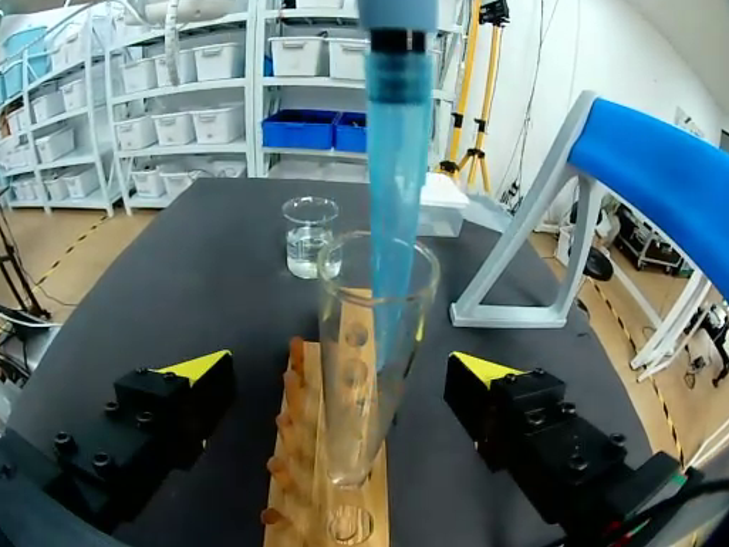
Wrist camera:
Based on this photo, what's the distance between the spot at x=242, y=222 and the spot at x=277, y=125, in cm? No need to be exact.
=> 130cm
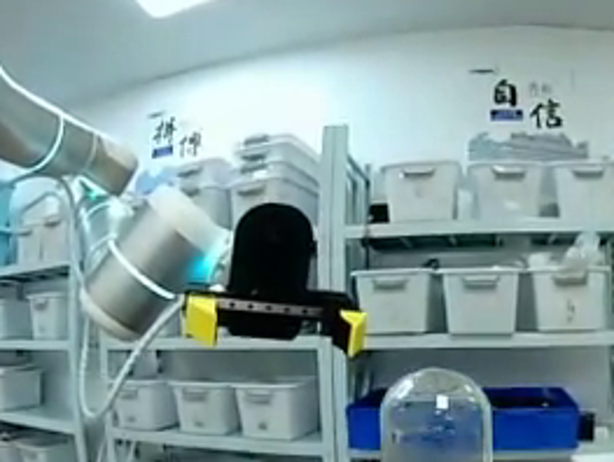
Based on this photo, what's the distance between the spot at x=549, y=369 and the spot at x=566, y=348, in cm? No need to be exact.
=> 13cm
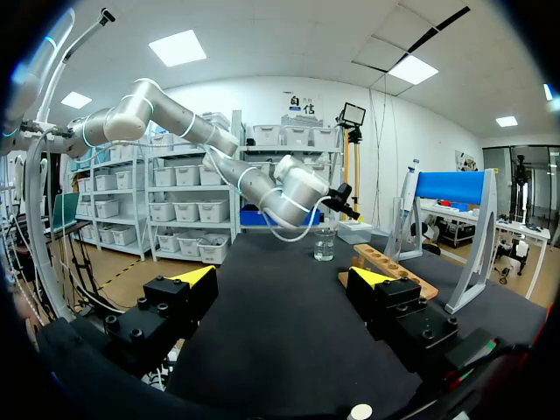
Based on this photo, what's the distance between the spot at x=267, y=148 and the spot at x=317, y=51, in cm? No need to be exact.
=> 143cm
